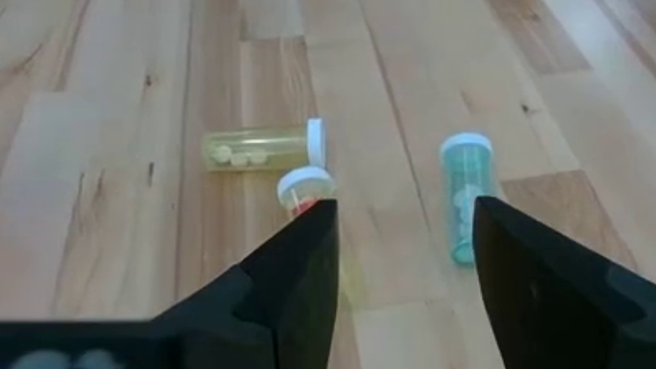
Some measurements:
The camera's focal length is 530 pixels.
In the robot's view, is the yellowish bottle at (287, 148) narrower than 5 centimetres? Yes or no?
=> Yes
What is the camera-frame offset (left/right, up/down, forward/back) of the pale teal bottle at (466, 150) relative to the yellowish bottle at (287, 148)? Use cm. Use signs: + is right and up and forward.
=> +9.0, +0.0, -1.6
